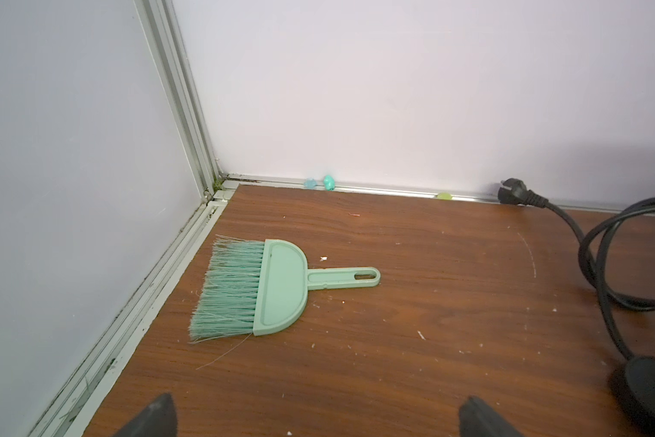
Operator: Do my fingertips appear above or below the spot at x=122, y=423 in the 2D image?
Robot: Above
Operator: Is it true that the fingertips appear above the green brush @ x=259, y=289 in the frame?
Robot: No
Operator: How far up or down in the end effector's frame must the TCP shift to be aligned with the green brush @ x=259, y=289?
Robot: Down 10.1cm
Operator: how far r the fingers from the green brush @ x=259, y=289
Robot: Around 21.3cm
